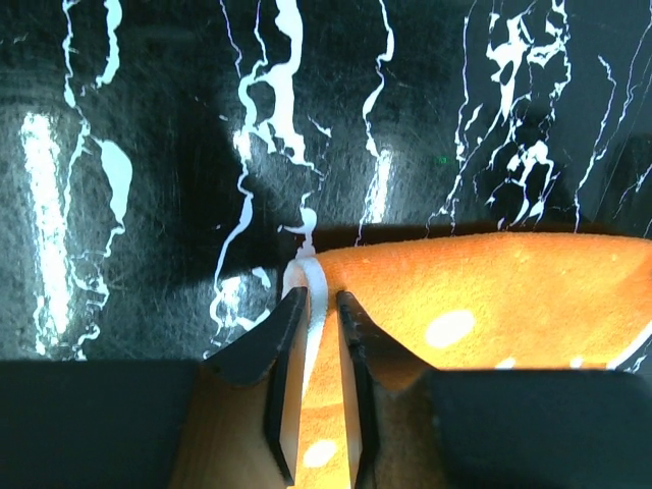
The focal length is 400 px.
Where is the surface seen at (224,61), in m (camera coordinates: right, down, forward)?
(-0.033, -0.060, 0.127)

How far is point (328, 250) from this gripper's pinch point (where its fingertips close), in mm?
27

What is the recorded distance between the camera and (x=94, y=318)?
143mm

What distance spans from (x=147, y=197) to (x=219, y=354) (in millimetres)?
74

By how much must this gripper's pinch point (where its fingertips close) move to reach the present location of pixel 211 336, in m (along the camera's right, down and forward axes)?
(-0.046, 0.017, 0.015)

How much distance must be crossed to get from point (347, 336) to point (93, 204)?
0.311ft

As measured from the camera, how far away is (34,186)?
0.121 meters

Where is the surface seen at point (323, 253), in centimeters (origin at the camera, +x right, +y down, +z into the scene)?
(-0.2, 0.2, 16.1)

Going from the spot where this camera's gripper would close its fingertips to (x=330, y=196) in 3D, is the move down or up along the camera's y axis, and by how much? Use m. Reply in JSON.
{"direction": "up", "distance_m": 0.040}

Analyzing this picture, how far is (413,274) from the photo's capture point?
0.171 metres

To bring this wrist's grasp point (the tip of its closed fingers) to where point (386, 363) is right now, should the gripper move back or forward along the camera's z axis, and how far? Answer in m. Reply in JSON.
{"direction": "back", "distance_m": 0.071}

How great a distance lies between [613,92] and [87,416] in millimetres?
248

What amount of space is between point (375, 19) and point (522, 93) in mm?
79

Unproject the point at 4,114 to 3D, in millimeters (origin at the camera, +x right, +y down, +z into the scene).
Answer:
(-92, -38, 112)

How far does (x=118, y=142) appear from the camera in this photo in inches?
4.91

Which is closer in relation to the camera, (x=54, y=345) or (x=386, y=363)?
(x=386, y=363)

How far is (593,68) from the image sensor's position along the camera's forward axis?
185 millimetres

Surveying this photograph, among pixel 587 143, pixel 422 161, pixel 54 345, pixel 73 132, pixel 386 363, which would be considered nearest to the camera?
pixel 386 363

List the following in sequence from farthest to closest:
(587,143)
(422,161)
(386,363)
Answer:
(587,143) > (422,161) > (386,363)

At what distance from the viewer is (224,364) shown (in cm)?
7.5

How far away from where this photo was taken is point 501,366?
9.14 inches

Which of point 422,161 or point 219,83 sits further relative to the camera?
point 422,161

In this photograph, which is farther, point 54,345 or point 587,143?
point 587,143

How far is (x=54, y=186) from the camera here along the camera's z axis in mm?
123

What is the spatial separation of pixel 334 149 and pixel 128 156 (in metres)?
0.072

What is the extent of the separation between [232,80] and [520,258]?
0.493 feet

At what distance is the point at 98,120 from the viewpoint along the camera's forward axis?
0.120 meters
